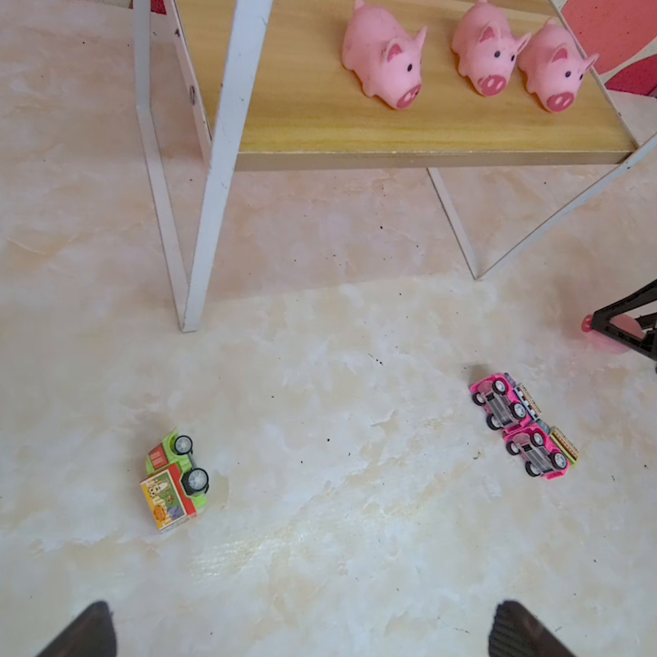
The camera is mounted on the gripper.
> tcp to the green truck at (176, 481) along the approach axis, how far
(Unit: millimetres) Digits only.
149
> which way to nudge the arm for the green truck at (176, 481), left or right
left
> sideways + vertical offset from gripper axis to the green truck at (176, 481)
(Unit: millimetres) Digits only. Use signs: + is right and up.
-78, -93
